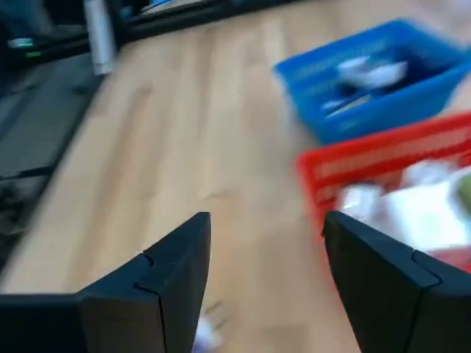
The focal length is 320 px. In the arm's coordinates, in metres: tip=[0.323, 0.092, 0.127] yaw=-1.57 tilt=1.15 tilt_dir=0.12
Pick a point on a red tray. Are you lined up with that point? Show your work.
Red tray: pixel (383, 165)
Going straight down, the gripper lands at: (318, 350)
Gap right in the picture: about 0.072 m
Gap up in the picture: about 0.118 m
Picture right, in the arm's axes = (cos(yaw), sin(yaw)) = (cos(-1.57), sin(-1.57)) = (0.001, -1.000)
Picture up, in the arm's axes = (-sin(yaw), cos(yaw)) = (1.000, 0.001)
Move = gap right * picture right + gap up * picture up = 0.072 * (0.001, -1.000) + 0.118 * (1.000, 0.001) = (0.118, -0.072) m
Target = tip + move = (0.323, 0.092) + (0.118, -0.072) = (0.441, 0.020) m
Distance to move = sqrt(0.118^2 + (-0.072)^2) = 0.138 m
Lined up (within 0.02 m)? 0.138 >= 0.02, so no
